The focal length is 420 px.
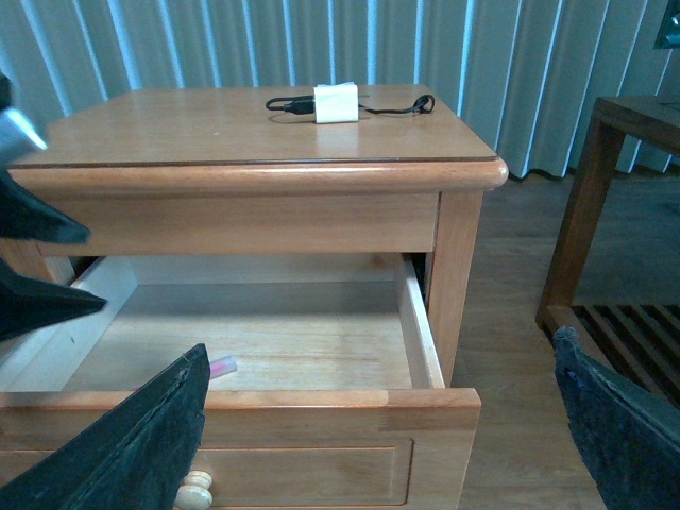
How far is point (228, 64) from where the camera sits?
59.76 inches

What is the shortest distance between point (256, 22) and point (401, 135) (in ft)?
4.291

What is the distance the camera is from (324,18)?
1.458 meters

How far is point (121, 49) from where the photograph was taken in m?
1.445

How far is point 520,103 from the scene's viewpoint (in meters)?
1.622

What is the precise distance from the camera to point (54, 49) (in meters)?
1.430

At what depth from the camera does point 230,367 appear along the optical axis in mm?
411

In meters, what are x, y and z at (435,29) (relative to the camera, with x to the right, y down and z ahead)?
(0.333, -0.816, 1.483)

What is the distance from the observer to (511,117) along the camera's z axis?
166.4 cm

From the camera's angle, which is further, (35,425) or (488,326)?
(488,326)

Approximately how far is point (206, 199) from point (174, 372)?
0.991 ft

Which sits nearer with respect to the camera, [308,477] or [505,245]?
[308,477]

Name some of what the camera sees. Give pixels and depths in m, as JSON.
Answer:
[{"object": "dark wooden side table", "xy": [627, 117], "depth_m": 0.630}, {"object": "marker", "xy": [221, 369], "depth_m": 0.408}]

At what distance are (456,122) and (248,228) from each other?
0.831ft

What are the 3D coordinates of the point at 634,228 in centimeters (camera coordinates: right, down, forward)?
(91.7, -9.7, 130.6)

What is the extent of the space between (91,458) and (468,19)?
172.9cm

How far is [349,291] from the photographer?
20.60 inches

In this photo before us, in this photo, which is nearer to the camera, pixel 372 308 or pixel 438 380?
pixel 438 380
